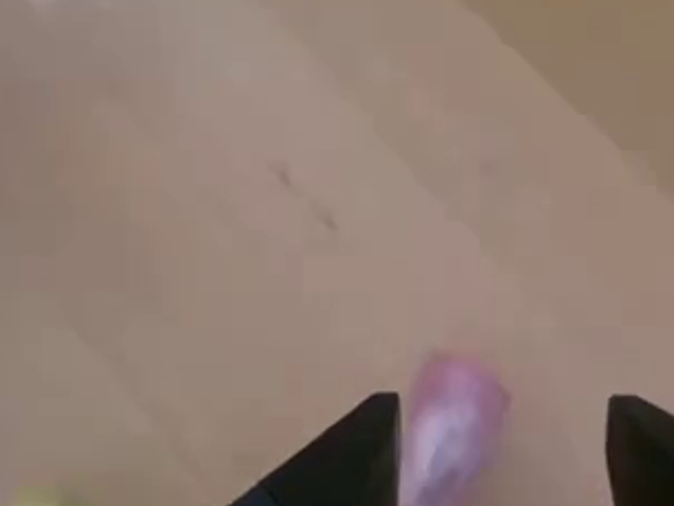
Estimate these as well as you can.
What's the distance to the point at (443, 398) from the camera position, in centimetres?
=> 16.4 centimetres
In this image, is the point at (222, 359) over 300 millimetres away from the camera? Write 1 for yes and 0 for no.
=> 0
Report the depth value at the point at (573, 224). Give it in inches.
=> 7.4 inches
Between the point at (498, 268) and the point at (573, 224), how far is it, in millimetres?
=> 24 millimetres
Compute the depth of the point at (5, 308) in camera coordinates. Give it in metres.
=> 0.198 metres
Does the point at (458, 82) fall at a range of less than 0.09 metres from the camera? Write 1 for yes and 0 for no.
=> 0
